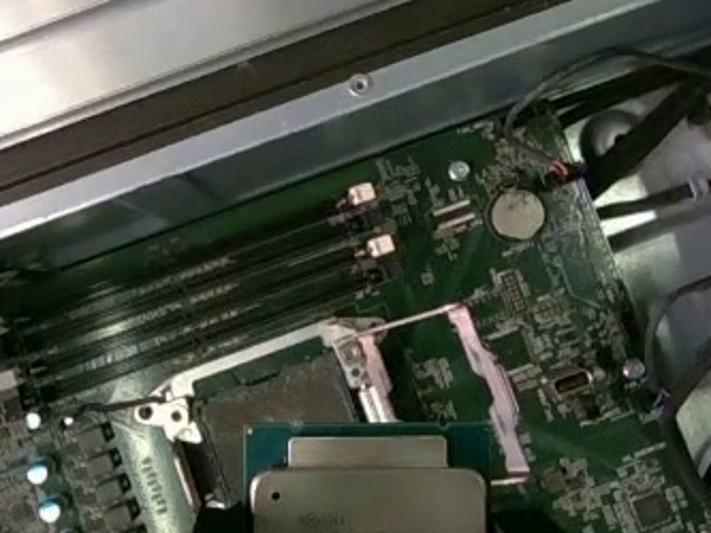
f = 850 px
(1) Checking: how far is point column 464, row 214 from my camera right now? Roughly is fine. Tell me briefly.
Solution: 0.33 m from the camera.
(2) Checking: how far is point column 524, row 359 from my camera right now? Roughly is fine. Tell me briefly.
Solution: 0.33 m from the camera.
(3) Checking: how far is point column 628, row 310 from my camera right now? Roughly is fine. Tell me briefly.
Solution: 0.33 m from the camera.
(4) Checking: how far is point column 167, row 310 from my camera right now? Roughly is fine. Tell me briefly.
Solution: 0.33 m from the camera.
(5) Checking: how far is point column 650, row 519 from my camera right now? Roughly is fine. Tell me briefly.
Solution: 0.33 m from the camera.
(6) Checking: how far is point column 220, row 433 from my camera right now? Roughly is fine. Tell me briefly.
Solution: 0.32 m from the camera.
